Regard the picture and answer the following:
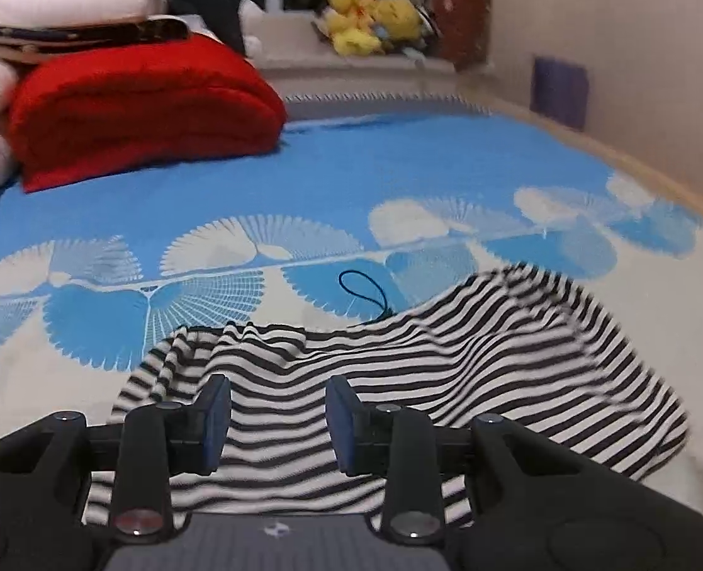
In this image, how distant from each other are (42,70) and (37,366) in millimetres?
696

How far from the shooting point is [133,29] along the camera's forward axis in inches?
31.69

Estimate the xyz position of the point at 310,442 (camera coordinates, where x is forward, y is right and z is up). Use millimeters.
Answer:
(309, -26, -108)

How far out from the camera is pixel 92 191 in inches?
30.75

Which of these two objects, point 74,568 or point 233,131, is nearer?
point 74,568

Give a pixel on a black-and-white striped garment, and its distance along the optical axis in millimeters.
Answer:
(451, 356), 395 millimeters

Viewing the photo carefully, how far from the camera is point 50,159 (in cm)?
77.5

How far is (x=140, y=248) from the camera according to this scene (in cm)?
61.5

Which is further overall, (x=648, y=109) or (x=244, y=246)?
(x=648, y=109)

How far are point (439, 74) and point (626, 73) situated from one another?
0.71 metres

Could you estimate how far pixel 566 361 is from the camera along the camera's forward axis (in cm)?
38.6

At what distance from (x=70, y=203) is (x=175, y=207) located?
0.22m

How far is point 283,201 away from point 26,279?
1.425 feet

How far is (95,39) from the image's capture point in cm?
77.8

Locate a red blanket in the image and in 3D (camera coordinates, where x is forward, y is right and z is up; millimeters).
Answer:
[143,111], at (801, -398, 343)

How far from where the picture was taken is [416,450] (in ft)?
0.28

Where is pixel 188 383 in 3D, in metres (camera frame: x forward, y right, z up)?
(0.337, -0.123, -0.076)

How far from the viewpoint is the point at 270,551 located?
55 millimetres

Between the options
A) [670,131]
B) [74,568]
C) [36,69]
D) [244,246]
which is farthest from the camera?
[670,131]
